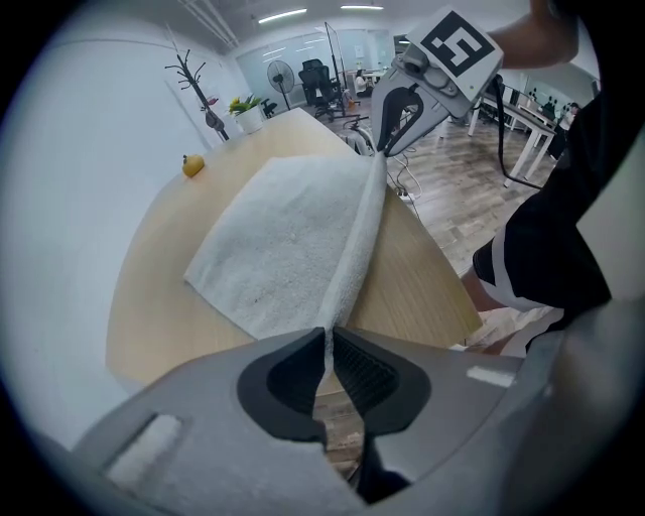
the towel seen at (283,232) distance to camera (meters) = 0.188
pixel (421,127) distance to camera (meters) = 0.135
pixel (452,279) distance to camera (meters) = 0.117
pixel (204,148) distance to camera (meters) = 1.230
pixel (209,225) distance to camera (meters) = 0.249
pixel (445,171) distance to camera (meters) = 1.171
